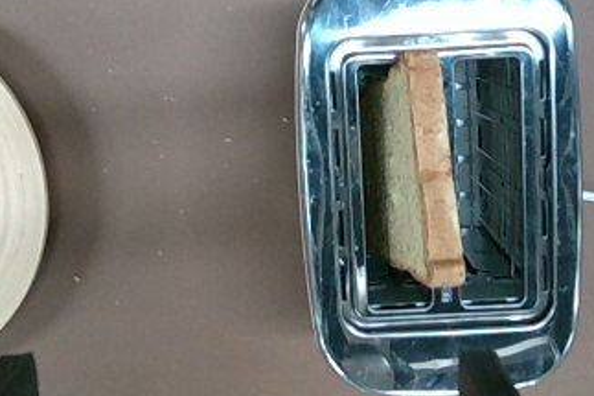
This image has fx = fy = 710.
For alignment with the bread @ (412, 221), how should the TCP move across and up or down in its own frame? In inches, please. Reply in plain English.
You'd move 2.8in right and 0.9in down.
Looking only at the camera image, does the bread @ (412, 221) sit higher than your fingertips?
Yes.
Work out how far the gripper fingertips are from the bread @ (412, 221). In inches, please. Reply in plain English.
Looks like 8.2in.
